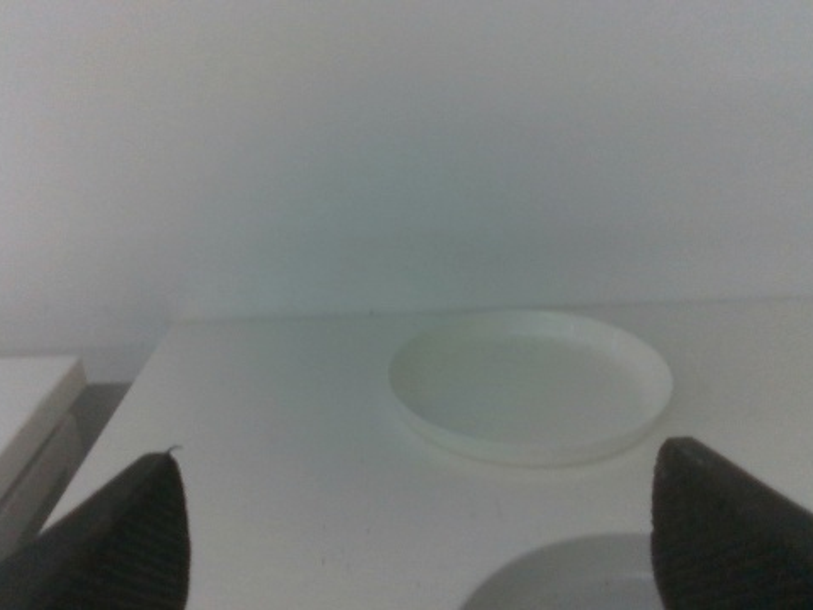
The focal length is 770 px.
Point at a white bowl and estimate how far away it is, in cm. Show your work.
Location: (532, 388)
Opposite edges: (393, 388), (671, 388)
Apparent size = 671 - 393 = 278 px
Physical size ~ 18.9 cm
Depth = focal length * physical size / apparent size = 770 * 18.9 / 278 = 52.3 cm
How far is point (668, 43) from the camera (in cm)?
56.9
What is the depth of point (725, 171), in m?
0.612
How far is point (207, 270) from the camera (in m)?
0.648
